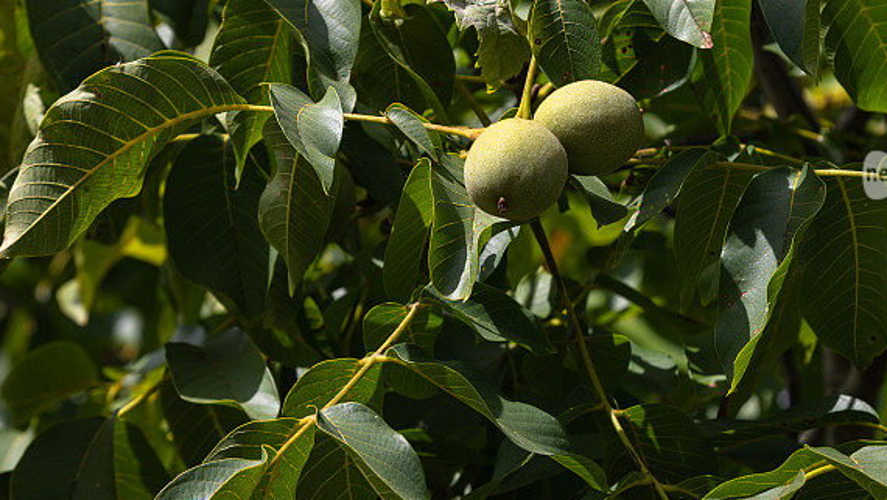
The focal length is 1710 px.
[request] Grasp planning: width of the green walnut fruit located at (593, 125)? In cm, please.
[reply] 4.3
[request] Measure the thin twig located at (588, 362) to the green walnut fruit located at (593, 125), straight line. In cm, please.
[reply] 12.9
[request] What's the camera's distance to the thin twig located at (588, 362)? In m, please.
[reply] 0.794
